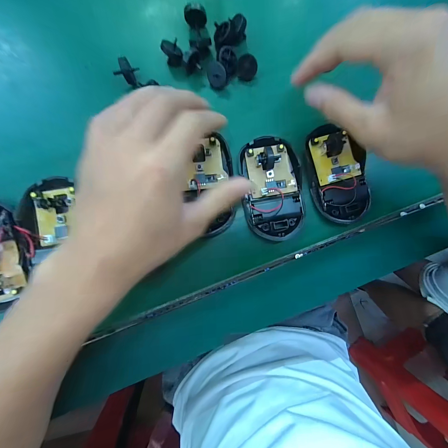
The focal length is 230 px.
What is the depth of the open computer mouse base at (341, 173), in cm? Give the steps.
Edge pixels: (330, 124), (341, 224)
True size ≈ 9.8 cm
Size in pixels = √((341 − 330)² + (224 − 124)²) = 101 px
Distance = focal length × true size / size in pixels = 230 × 9.8 / 101 = 22.3 cm
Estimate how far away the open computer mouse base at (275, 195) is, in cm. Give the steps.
Edge pixels: (266, 136), (276, 242)
True size ≈ 10.0 cm
Size in pixels = √((276 − 266)² + (242 − 136)²) = 106 px
Distance = focal length × true size / size in pixels = 230 × 10.0 / 106 = 21.7 cm
